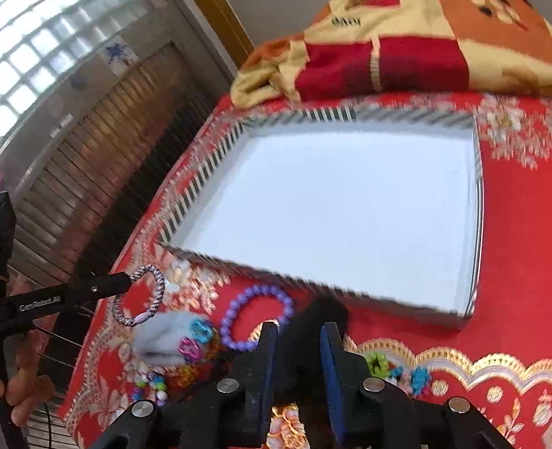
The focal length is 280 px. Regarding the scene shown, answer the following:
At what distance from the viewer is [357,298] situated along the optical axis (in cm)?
18.7

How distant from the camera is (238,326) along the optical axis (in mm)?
246

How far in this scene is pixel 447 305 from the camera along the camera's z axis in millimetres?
177

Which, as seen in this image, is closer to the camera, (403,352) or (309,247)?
(403,352)

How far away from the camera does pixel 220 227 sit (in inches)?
13.23

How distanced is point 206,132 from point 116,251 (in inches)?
11.98

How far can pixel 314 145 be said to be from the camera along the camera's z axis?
1.166 ft

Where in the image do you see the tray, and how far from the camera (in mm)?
[336, 210], 276 mm

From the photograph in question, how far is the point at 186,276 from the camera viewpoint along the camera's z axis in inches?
12.44

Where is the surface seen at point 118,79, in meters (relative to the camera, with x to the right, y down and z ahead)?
(-0.337, -0.320, 0.477)

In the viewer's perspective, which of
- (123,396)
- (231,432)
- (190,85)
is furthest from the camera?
(190,85)

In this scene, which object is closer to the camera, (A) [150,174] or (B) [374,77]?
(B) [374,77]

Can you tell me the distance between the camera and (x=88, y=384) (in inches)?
11.39

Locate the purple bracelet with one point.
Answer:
(256, 315)

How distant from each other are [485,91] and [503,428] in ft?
1.381

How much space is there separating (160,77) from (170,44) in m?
0.103

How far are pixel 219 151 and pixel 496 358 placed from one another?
1.313 ft

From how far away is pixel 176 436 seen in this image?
0.188 feet

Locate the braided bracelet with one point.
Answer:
(140,297)

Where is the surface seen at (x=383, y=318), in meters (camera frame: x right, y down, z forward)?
(0.083, 0.071, 0.196)
